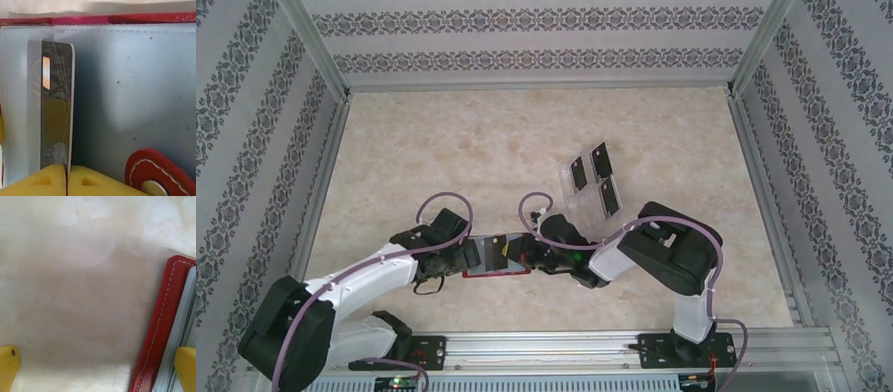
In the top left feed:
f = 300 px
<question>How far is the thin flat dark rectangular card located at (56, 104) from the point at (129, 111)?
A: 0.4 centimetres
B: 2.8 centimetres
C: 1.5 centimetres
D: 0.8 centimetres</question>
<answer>B</answer>
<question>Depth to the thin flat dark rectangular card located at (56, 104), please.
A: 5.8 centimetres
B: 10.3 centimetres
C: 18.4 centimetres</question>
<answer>B</answer>
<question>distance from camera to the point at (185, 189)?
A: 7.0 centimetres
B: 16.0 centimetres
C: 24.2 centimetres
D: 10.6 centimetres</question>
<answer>A</answer>
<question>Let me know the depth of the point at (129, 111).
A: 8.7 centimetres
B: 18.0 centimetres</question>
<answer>A</answer>
